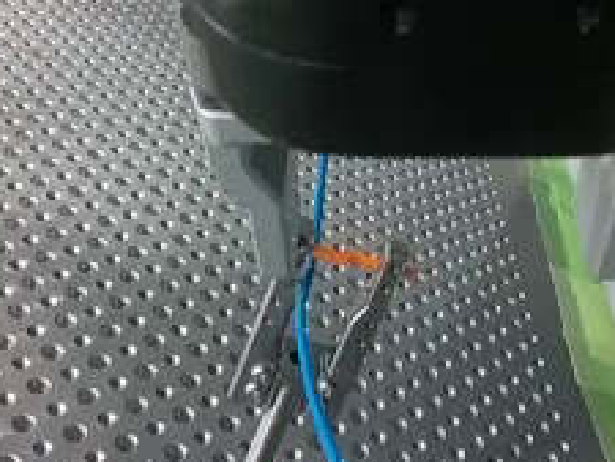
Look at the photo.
> In this picture, how far from the camera is point (498, 192)? Measure in cm. Format: JSON
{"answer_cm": 61.7}
> Looking at this photo, what's the depth of point (118, 66)? Measure in cm. Format: JSON
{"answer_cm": 59.8}
> Which of these two is further from the camera: point (569, 348), point (236, 438)? Format: JSON
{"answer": "point (569, 348)"}
> Tell me how far it is between point (520, 179) and point (236, 438). Measure in cm. Format: JSON
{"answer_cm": 36.9}
> Find how much deeper point (433, 176) is than point (4, 370) in this image. Measure in cm. Format: JSON
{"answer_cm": 24.7}
> For this image, determine the depth of point (520, 179). Measure in cm. Format: JSON
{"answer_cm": 64.5}
